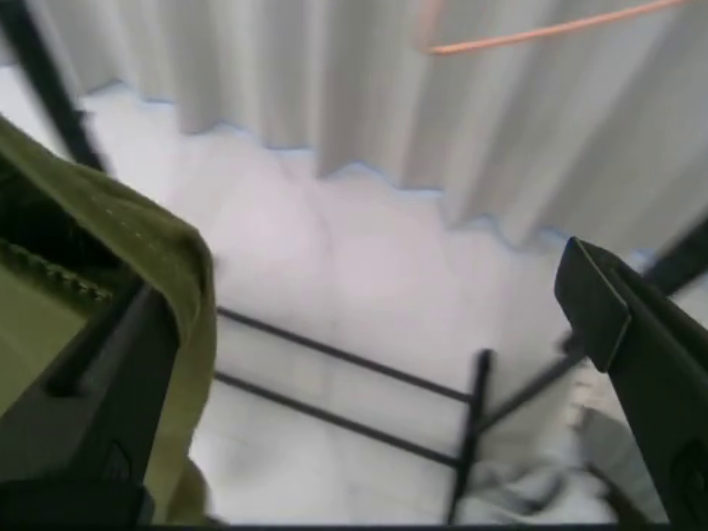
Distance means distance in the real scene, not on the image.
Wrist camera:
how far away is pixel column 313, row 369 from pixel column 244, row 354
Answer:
Around 0.16 m.
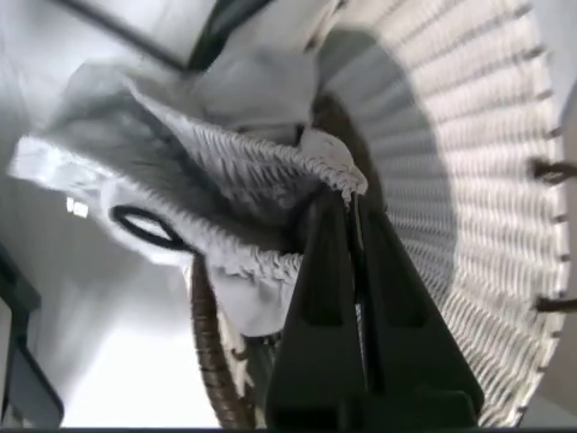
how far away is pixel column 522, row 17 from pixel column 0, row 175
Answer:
Around 0.65 m.
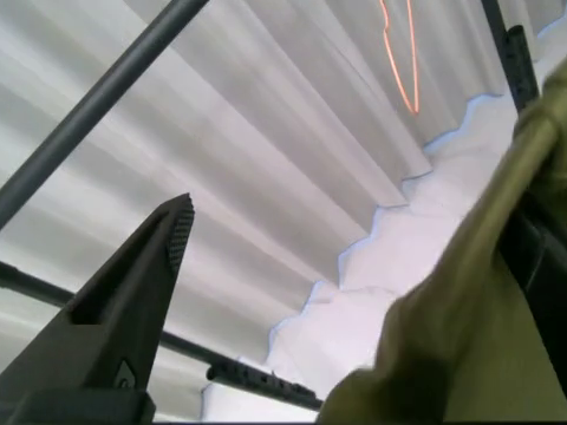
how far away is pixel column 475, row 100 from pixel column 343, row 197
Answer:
Around 0.70 m.
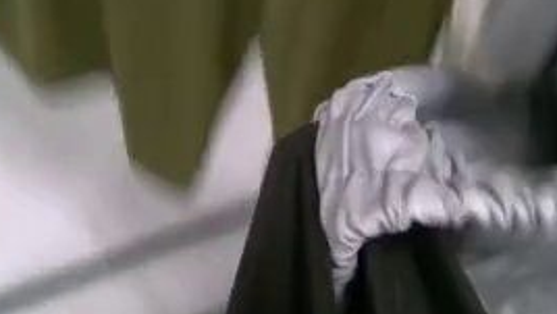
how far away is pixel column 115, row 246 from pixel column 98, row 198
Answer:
Around 0.09 m.
